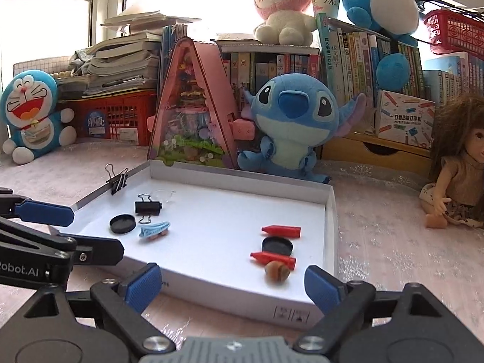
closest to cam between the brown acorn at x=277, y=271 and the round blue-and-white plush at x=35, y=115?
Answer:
The brown acorn
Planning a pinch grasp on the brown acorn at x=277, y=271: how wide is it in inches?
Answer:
Approximately 0.9 in
